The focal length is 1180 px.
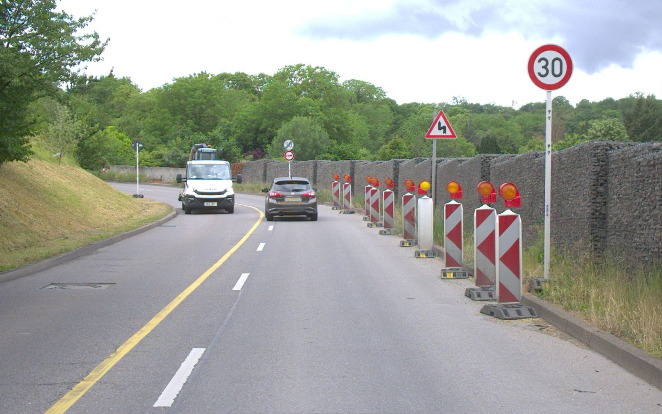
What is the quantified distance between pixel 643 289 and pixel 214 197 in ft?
123

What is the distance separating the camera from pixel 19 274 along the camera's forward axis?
18.7m

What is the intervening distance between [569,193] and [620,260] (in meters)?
4.88

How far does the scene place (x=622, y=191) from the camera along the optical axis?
15322mm

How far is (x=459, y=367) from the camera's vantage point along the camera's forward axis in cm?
1014

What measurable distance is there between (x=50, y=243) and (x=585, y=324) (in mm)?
16444

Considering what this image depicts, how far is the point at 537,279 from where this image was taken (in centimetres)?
1517

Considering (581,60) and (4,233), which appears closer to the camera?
(581,60)

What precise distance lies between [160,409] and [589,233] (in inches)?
375

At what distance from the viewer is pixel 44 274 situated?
2008 centimetres

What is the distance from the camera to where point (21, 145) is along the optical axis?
90.0 feet

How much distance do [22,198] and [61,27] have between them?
19.0 feet

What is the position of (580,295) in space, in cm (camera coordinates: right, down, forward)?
(291, 107, 1367)

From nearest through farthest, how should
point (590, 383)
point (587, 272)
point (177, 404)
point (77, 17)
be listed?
point (177, 404)
point (590, 383)
point (587, 272)
point (77, 17)

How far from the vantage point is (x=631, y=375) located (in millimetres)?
9768

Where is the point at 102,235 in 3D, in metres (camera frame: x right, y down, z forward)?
(-5.72, 0.83, 29.87)

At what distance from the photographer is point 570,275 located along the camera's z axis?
1402 centimetres

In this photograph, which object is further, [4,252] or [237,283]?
[4,252]

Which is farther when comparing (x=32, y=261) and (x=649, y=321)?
(x=32, y=261)

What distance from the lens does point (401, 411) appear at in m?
8.24

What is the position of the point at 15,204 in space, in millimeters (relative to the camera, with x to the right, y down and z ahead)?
(-7806, 38, 29407)

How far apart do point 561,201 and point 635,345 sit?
7854mm

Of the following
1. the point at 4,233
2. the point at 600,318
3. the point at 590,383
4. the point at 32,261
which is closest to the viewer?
the point at 590,383
